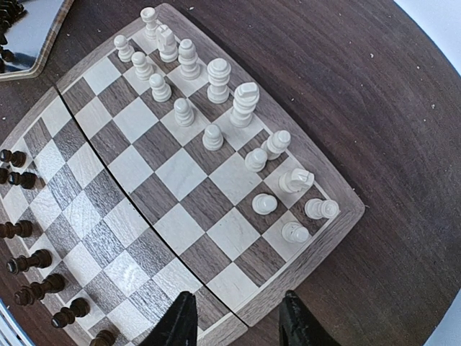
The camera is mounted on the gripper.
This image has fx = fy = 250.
Relative to the gripper, the checkered wooden board at (x=114, y=262) is on the left.
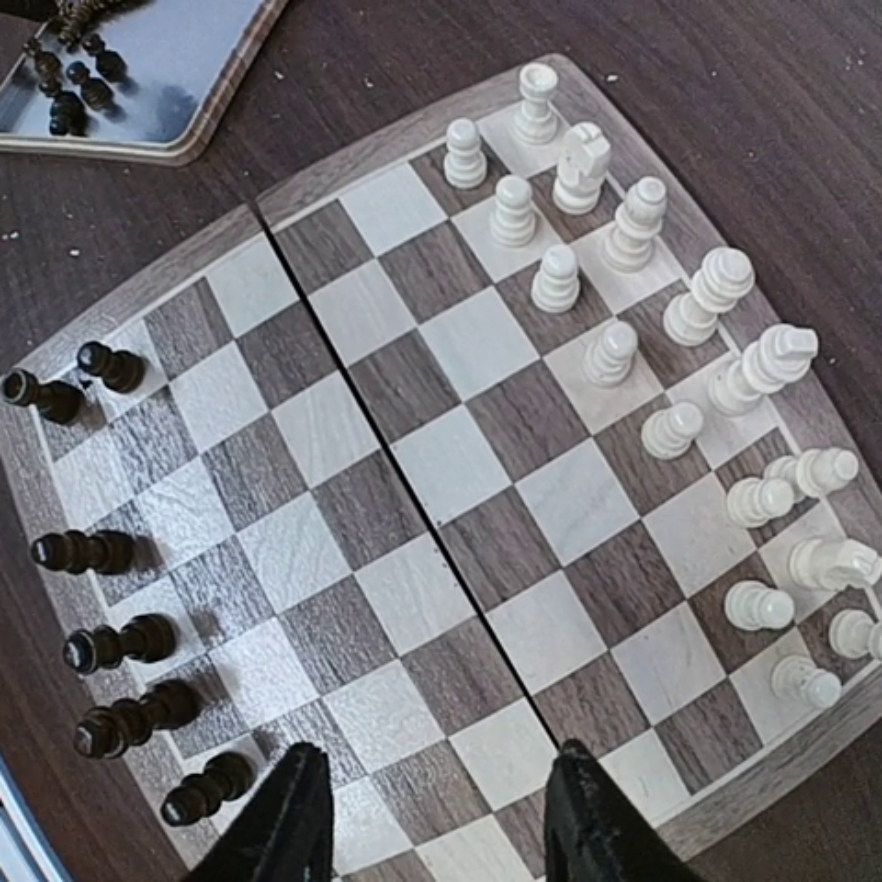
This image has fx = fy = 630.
Relative to the gripper, the board at (x=473, y=561) is on the right.
